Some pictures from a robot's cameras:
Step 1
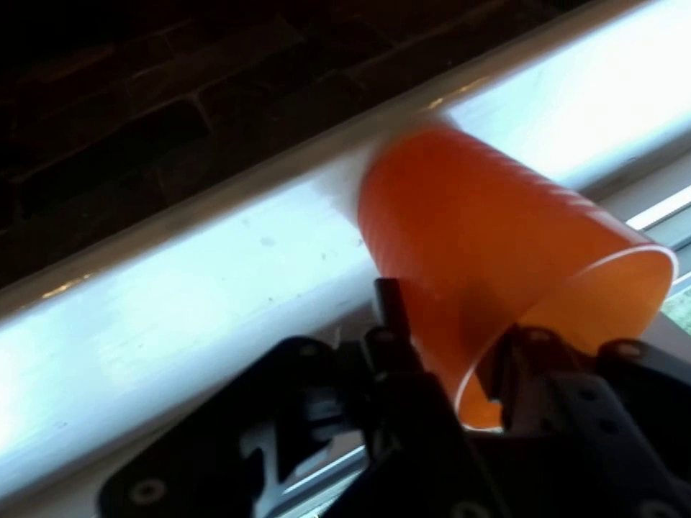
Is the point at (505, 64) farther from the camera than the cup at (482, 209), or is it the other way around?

The point at (505, 64)

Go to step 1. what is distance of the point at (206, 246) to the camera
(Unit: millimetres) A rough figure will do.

About 202 millimeters

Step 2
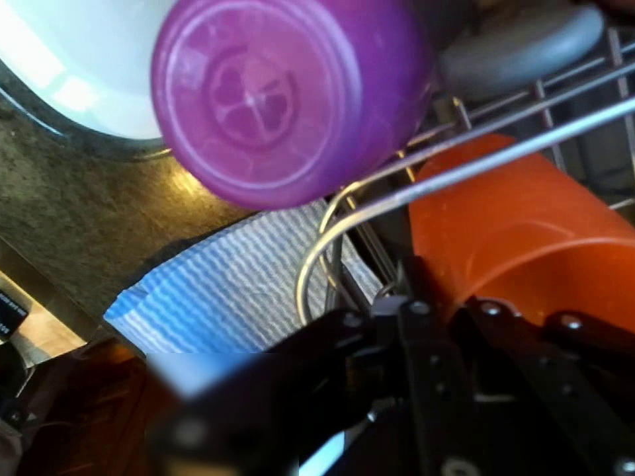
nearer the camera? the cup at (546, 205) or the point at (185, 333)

The cup at (546, 205)

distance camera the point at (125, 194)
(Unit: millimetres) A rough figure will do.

About 305 millimeters

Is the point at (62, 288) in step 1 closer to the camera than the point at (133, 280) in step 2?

Yes

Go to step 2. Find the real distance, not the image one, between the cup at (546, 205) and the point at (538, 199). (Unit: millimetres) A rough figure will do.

About 4 millimeters

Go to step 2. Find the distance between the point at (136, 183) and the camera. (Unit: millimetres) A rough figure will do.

About 300 millimeters

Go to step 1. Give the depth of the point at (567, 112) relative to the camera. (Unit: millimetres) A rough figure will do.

About 247 millimeters

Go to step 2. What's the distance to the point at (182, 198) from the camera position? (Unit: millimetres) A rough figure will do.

About 303 millimeters

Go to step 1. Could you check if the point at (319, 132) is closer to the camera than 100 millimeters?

No

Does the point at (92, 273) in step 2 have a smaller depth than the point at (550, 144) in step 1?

No

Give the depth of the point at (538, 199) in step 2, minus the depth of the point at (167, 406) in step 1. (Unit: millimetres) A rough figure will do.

-111 millimeters

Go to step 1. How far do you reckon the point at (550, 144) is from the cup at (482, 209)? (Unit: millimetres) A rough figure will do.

About 119 millimeters

